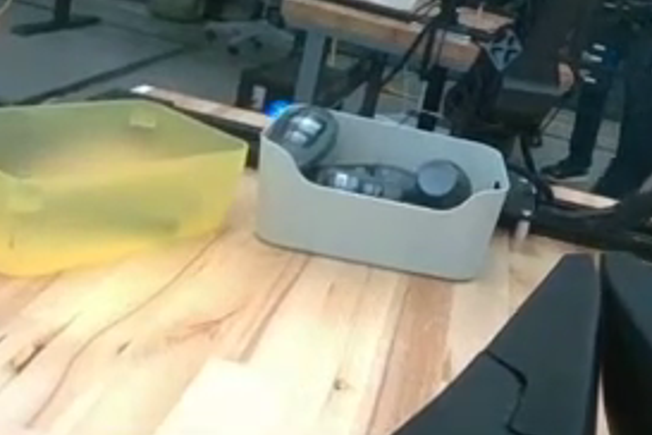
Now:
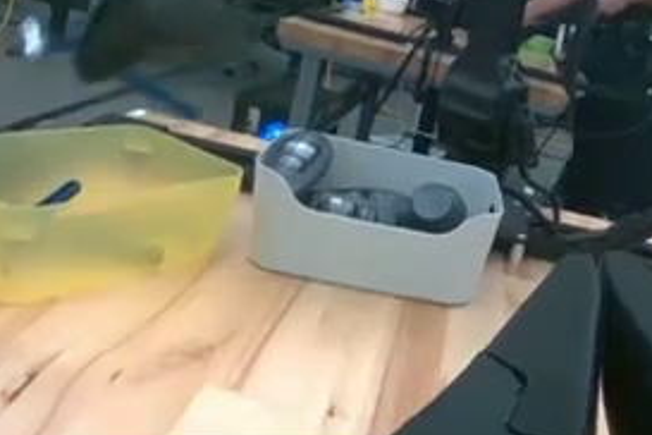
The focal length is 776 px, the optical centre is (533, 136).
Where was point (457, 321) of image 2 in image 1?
[462, 297]
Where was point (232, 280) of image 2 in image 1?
[238, 254]
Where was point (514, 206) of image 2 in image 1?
[520, 183]
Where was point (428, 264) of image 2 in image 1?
[433, 240]
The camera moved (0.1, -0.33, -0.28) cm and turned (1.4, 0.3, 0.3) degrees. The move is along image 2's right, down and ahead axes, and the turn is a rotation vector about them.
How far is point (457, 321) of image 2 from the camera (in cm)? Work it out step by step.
Same point in image 1: (462, 297)
Lens distortion: small
With the camera's turn undone = (462, 297) rotated by (-1.4, -0.3, -0.3) degrees = (458, 317)
Disparity in y = 317 - 321 = -4 px, too small to triangulate
Depth by eye ≈ 59.7 cm
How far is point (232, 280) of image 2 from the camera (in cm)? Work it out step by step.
Same point in image 1: (238, 254)
Lens distortion: small
With the camera's turn undone = (238, 254) rotated by (-1.4, -0.3, -0.3) degrees = (233, 275)
Disparity in y = 275 - 280 = -5 px, too small to triangulate
Depth by eye ≈ 57.0 cm
